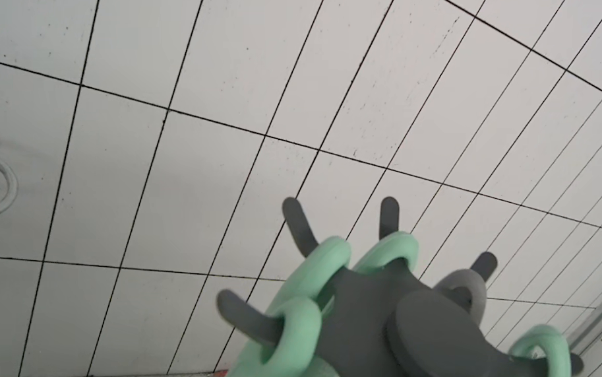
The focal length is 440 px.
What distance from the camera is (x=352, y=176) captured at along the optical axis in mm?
451

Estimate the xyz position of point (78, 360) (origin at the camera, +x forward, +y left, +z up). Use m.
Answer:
(0.504, 0.220, -0.164)

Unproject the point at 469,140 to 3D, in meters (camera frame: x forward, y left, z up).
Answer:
(0.443, -0.179, 0.047)

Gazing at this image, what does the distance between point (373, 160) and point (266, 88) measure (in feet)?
0.432

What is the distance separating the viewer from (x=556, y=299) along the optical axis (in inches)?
26.40

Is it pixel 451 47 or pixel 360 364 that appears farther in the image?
pixel 451 47

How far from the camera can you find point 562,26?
38.2cm

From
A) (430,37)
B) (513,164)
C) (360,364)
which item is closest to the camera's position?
(360,364)

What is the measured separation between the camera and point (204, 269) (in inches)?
19.17

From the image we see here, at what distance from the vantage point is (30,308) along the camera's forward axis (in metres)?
0.464

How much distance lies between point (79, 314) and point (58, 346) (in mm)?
40

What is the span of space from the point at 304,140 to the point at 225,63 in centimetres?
9.9

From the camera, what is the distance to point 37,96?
35.3cm

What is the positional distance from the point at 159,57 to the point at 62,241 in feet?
0.623

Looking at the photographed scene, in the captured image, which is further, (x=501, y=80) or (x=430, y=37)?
(x=501, y=80)

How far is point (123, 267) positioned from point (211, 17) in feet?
0.815

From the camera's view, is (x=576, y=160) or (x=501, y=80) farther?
(x=576, y=160)

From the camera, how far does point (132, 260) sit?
1.509 ft

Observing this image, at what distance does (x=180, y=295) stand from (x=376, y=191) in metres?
0.231

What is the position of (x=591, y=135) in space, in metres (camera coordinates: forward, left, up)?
(0.474, -0.343, 0.058)

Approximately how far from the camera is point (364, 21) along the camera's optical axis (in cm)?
35.4

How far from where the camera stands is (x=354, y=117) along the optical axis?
0.407 meters

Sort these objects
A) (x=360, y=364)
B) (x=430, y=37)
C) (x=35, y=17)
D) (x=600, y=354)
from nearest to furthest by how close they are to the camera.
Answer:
1. (x=360, y=364)
2. (x=35, y=17)
3. (x=430, y=37)
4. (x=600, y=354)
